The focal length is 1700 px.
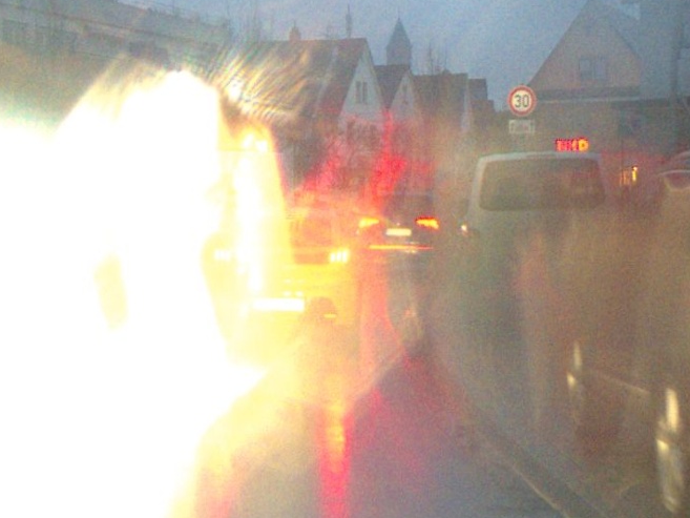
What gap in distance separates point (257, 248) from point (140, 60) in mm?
62551

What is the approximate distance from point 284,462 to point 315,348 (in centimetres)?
117

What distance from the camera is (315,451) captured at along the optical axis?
17.5 metres

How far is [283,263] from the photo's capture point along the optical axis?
17550mm

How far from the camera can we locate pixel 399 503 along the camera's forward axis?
28.5 ft

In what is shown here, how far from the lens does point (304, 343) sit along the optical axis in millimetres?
17505

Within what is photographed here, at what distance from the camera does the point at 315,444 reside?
1747cm

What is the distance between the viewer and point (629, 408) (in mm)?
10755

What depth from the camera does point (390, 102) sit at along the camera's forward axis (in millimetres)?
35772

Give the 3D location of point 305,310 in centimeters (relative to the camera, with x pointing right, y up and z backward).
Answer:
(-41, -50, -1749)

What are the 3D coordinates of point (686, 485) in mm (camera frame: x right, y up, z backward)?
(1631, -1032, -8201)

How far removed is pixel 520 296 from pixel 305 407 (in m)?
3.30

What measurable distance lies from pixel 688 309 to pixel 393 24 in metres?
28.1

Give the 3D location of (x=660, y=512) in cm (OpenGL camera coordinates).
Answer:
(154, -118, -839)

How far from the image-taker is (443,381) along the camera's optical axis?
46.8 feet

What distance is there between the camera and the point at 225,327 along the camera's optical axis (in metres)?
17.5

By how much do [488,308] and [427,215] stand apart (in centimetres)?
1448
